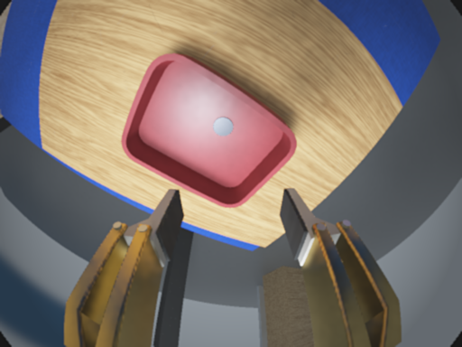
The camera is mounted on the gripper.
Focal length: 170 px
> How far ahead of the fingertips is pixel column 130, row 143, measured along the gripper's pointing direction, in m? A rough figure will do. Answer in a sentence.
In the pointing direction, the distance still to close between the jaws and pixel column 130, row 143 is 0.09 m.
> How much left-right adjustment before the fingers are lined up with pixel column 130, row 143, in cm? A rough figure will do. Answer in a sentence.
Taken left-right from the claw, pixel column 130, row 143 is located 12 cm to the left.
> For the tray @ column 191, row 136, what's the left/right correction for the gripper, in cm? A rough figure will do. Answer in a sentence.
In the left-right direction, the tray @ column 191, row 136 is displaced from the claw by 5 cm to the left.
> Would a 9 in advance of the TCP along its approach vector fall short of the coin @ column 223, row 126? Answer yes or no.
No.
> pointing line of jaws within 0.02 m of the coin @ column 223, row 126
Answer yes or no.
No.
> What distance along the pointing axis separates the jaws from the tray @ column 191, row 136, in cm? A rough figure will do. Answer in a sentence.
Measured along the approach axis, the fingertips are short of the tray @ column 191, row 136 by 11 cm.
